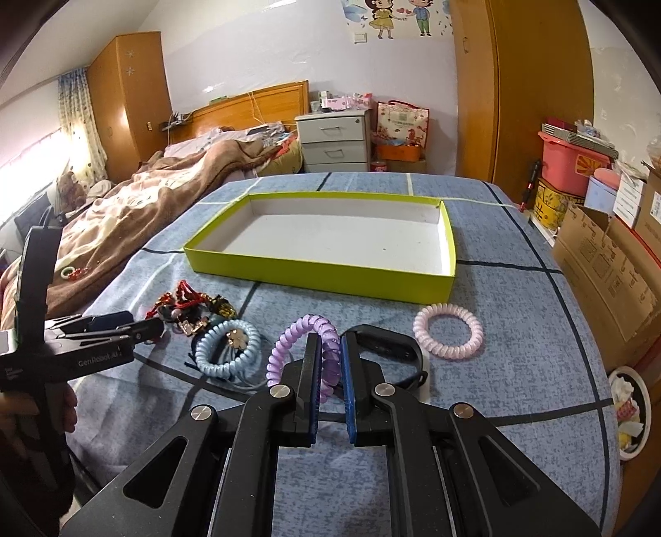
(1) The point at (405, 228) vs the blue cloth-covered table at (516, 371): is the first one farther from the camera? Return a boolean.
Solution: true
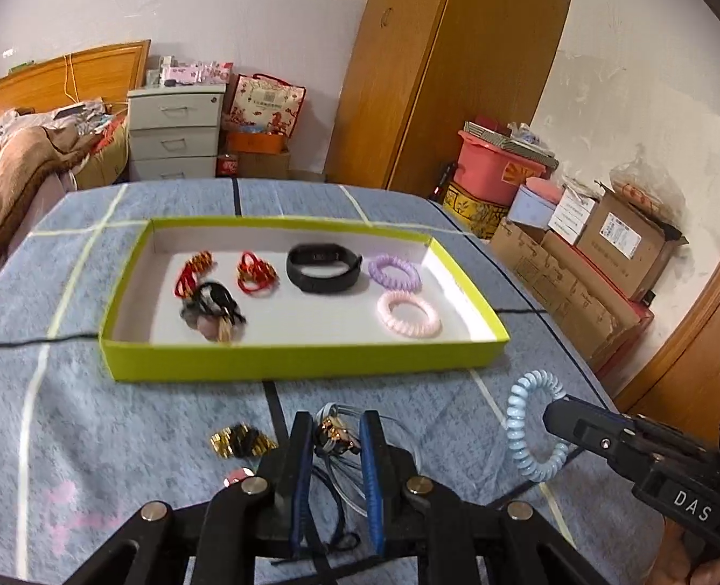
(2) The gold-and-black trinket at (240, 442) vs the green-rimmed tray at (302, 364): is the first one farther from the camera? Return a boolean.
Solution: false
